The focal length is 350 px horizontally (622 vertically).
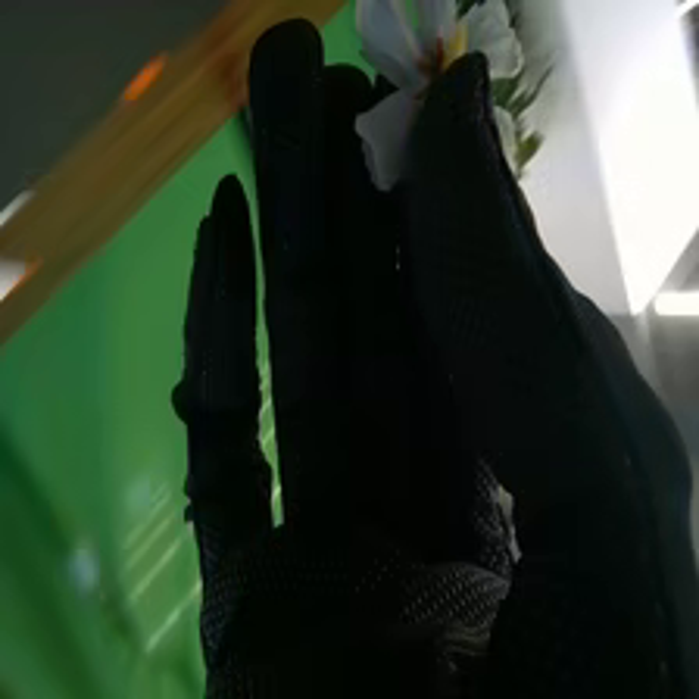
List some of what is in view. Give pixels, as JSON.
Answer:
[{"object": "white flower", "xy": [385, 141]}]

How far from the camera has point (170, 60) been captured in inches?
8.89

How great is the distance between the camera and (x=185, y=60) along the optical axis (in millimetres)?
236
